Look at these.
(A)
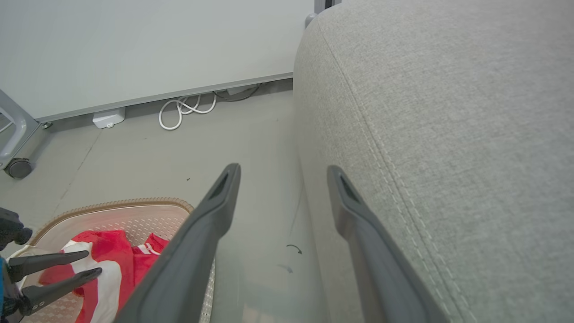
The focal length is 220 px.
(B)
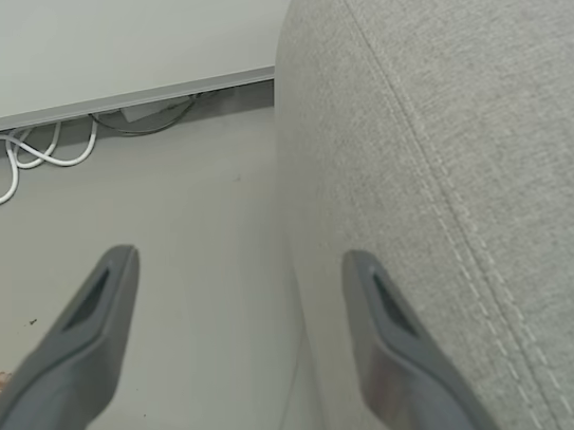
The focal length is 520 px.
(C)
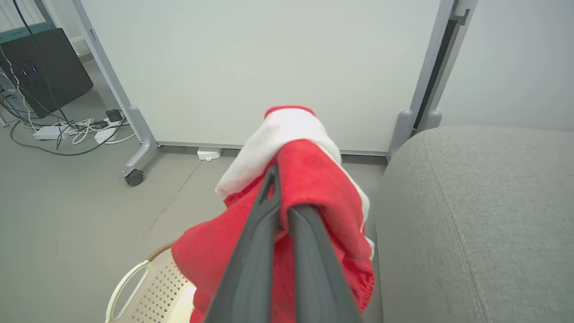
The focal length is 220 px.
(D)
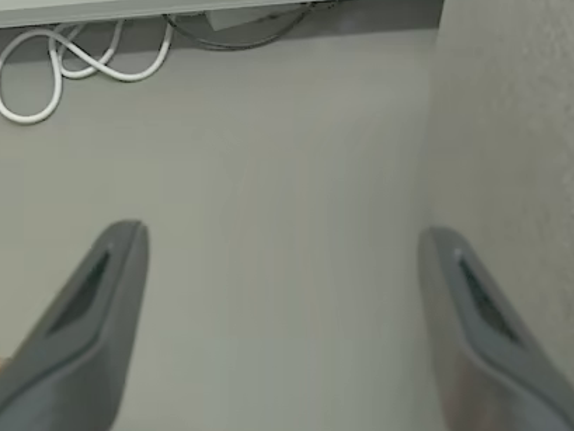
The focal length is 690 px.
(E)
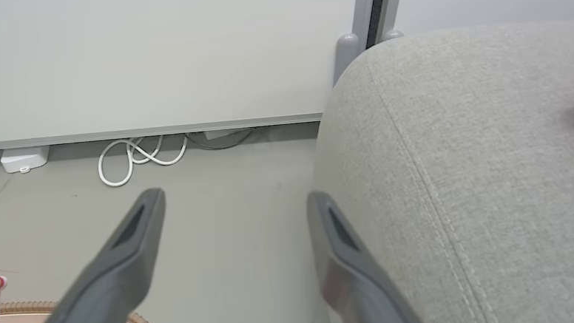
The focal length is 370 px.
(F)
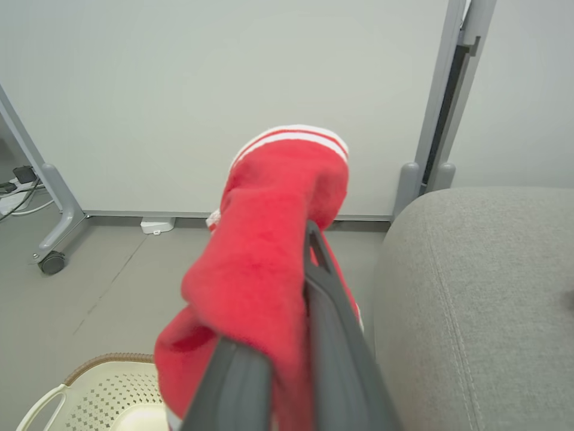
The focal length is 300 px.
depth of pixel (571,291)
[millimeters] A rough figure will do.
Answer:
245 millimetres
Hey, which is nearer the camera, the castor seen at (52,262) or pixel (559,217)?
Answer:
pixel (559,217)
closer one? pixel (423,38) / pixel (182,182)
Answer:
pixel (423,38)
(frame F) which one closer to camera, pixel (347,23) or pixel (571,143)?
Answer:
pixel (347,23)
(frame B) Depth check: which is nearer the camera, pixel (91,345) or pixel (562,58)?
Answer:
pixel (91,345)
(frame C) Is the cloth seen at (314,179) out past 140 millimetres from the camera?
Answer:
no
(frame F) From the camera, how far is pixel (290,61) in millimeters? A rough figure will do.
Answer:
559 millimetres
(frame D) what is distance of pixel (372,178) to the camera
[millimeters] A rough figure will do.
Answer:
617 millimetres
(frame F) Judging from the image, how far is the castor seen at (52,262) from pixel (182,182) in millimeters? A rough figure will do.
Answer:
418 millimetres
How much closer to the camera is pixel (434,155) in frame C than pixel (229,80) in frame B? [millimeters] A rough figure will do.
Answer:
384 millimetres
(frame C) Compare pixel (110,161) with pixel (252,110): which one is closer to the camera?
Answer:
pixel (252,110)
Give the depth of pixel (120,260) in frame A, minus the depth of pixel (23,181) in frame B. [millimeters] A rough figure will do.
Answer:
-386 millimetres
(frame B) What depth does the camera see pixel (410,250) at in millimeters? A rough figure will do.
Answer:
188 millimetres
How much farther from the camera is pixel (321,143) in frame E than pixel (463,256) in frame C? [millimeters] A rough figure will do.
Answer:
226 millimetres
